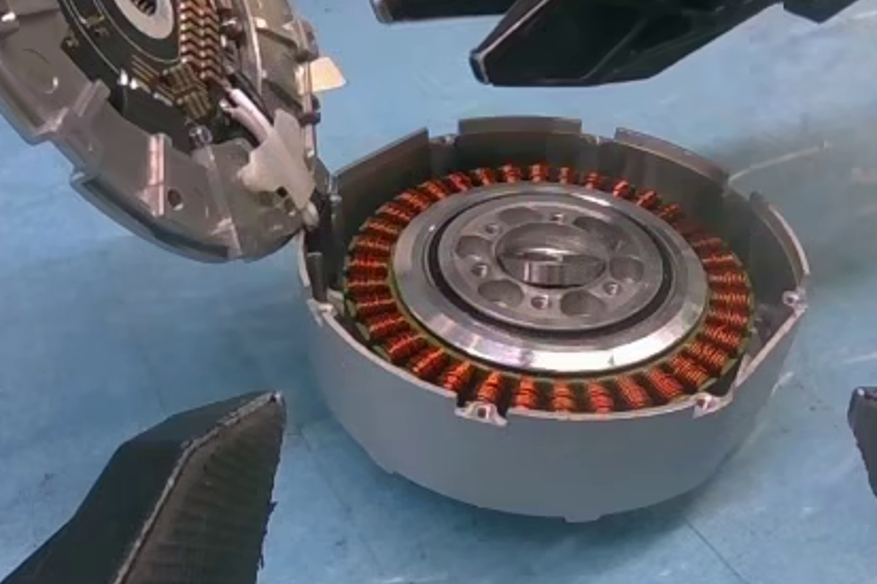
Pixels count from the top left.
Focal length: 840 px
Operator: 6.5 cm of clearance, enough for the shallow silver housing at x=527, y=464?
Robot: No.
